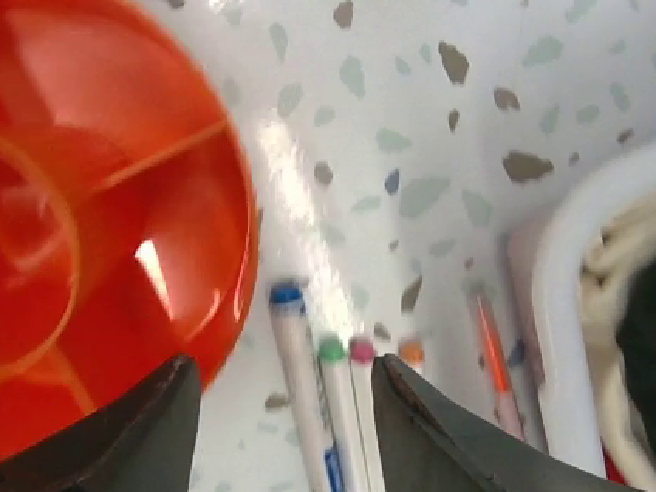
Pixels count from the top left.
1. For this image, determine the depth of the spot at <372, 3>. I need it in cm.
It's about 26.2 centimetres away.
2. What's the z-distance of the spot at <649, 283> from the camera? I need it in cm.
18.6 centimetres.
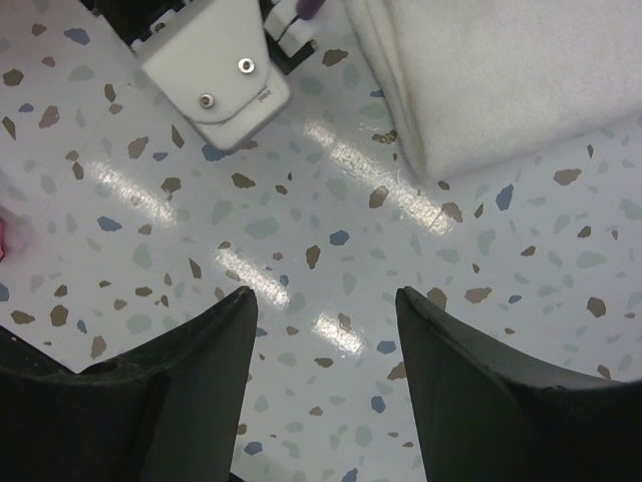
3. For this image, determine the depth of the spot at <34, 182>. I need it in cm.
It's about 31.3 centimetres away.
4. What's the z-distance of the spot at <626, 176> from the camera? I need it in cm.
31.9 centimetres.
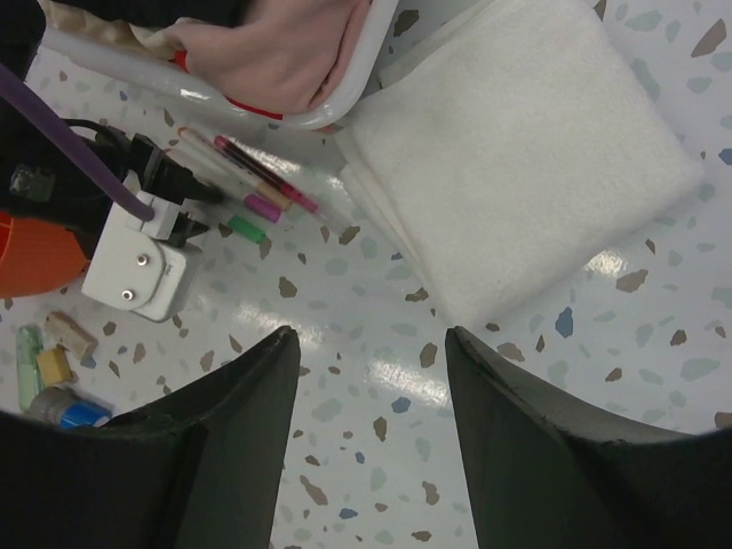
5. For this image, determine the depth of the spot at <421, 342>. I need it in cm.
It's about 35.0 centimetres away.
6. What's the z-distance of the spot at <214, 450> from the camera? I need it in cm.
7.5 centimetres.
